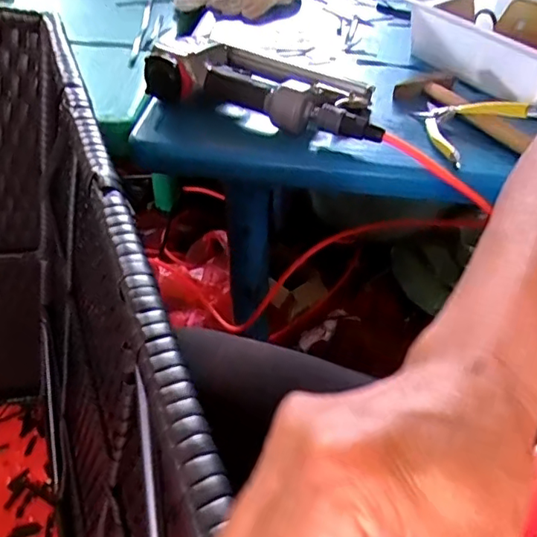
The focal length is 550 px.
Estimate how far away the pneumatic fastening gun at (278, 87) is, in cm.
67.5
